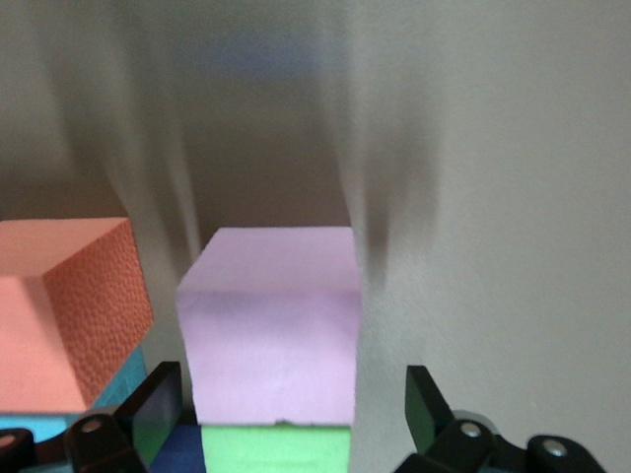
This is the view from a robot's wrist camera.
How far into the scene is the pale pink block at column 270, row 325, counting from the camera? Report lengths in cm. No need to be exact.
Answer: about 12 centimetres
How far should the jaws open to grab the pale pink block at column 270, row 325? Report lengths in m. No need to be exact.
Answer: about 0.06 metres
